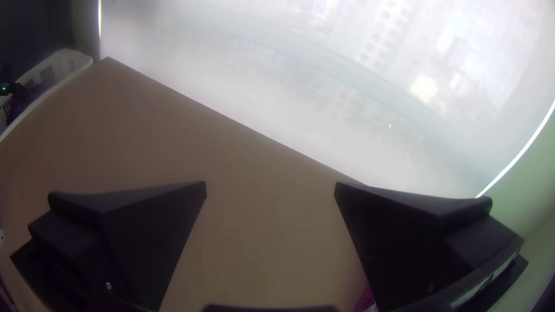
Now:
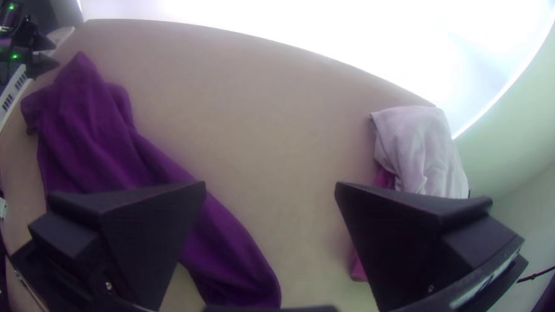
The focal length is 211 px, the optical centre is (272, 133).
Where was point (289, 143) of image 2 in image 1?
[308, 258]
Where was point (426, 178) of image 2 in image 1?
hidden
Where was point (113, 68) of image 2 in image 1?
[139, 145]
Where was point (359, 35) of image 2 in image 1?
[368, 144]
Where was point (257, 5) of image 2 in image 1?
[282, 101]
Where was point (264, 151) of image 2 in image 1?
[289, 265]
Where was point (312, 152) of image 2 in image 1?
[324, 265]
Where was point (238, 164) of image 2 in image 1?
[268, 274]
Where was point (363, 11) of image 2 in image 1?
[377, 125]
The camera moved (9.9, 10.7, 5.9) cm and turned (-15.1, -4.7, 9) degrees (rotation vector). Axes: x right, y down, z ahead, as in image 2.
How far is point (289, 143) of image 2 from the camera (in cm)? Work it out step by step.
In image 1: (308, 258)
Lens distortion: too large to triangulate
Depth ≈ 31.7 cm
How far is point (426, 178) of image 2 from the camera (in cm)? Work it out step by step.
In image 1: hidden, so can't triangulate
Depth ≈ 22.0 cm
